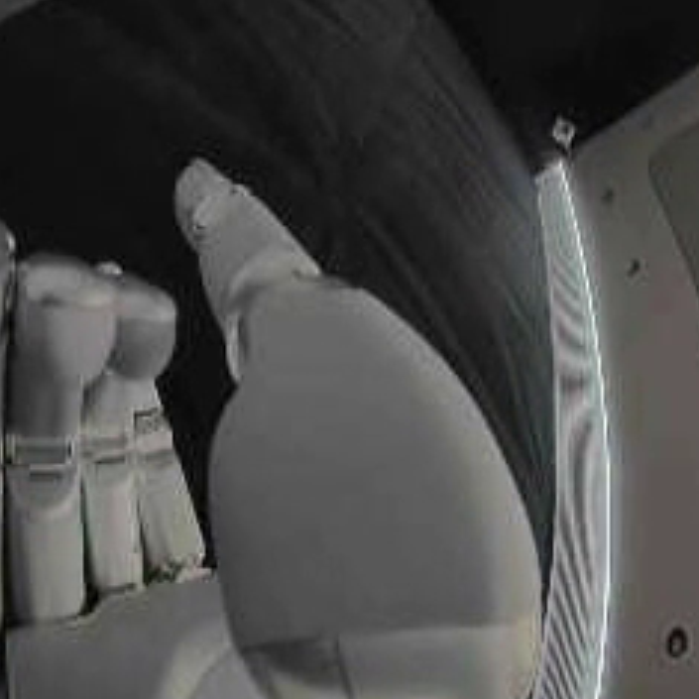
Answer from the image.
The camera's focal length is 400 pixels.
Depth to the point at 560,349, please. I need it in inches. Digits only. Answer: 84.6
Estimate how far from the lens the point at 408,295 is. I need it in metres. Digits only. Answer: 1.111
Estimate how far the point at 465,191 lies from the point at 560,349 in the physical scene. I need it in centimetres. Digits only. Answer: 96.8
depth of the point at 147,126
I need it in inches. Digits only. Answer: 23.8
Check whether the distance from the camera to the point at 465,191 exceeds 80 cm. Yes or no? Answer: yes
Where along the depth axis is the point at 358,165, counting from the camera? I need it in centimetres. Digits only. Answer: 108.6
